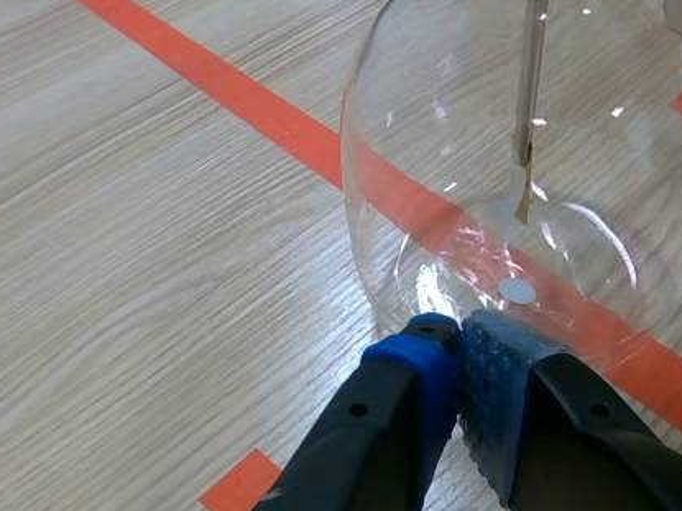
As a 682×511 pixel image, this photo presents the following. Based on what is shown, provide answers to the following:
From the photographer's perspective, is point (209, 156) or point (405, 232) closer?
point (405, 232)

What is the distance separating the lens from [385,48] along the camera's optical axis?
0.14 m

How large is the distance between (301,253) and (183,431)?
0.07 metres

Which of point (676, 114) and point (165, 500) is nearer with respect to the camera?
point (676, 114)

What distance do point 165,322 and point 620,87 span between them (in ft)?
0.50

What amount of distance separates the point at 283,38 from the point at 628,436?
0.28 meters

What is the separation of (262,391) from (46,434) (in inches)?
2.51

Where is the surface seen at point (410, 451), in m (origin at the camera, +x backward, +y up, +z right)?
(-0.103, -0.032, 0.011)

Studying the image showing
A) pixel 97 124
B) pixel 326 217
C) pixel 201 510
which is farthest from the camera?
pixel 97 124

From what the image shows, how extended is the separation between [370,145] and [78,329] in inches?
5.04

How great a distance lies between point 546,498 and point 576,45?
0.267ft

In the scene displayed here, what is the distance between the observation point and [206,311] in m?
0.21

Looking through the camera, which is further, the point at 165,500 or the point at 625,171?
the point at 165,500

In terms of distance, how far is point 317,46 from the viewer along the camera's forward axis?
0.31 m

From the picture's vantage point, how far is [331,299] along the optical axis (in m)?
0.21

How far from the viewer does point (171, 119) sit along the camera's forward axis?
29.0 centimetres

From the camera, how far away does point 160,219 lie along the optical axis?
0.812 feet

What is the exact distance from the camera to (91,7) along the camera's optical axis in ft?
1.23

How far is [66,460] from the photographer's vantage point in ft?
0.61

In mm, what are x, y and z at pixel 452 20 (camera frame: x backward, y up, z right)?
(-126, 45, 21)

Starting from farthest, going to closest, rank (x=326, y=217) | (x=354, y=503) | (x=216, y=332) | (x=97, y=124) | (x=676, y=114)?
(x=97, y=124) > (x=326, y=217) > (x=216, y=332) > (x=676, y=114) > (x=354, y=503)

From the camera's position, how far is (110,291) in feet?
0.74

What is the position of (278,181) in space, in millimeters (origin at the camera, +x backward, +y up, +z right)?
(-250, 27, -23)
